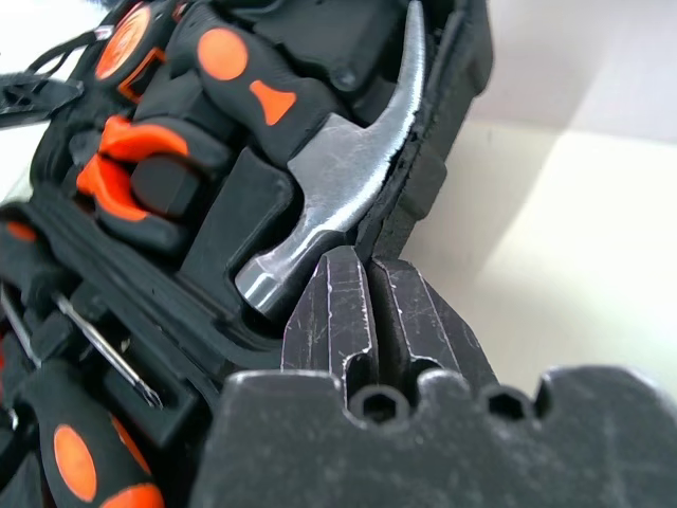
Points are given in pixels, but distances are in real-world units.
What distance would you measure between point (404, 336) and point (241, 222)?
0.091 meters

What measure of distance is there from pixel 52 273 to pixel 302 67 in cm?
13.8

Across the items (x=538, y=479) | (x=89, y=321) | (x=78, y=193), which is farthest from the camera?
(x=78, y=193)

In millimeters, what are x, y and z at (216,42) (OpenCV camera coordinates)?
(-47, -82, 166)

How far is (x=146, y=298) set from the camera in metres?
0.144

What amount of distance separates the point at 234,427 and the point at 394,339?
0.031 meters

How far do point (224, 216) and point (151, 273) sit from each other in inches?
1.25

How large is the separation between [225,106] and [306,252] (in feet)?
0.263

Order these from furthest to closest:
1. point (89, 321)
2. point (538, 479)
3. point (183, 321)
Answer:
1. point (89, 321)
2. point (183, 321)
3. point (538, 479)

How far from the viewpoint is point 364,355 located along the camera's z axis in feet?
0.203

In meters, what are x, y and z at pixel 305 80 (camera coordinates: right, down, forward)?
(-0.010, -0.058, 0.144)

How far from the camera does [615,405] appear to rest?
0.047m

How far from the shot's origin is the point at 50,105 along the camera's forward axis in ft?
0.762

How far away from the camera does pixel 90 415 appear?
143 millimetres

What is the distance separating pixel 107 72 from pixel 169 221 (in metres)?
0.115

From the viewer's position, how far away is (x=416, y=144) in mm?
105

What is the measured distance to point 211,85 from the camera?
16.4 cm

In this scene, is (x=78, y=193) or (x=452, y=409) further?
(x=78, y=193)

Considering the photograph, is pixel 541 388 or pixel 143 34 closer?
pixel 541 388

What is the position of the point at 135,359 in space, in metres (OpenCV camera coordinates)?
(-0.067, 0.037, 0.142)

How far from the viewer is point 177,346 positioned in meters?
0.137

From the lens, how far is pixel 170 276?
140 mm

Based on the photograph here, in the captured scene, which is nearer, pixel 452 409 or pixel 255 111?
pixel 452 409
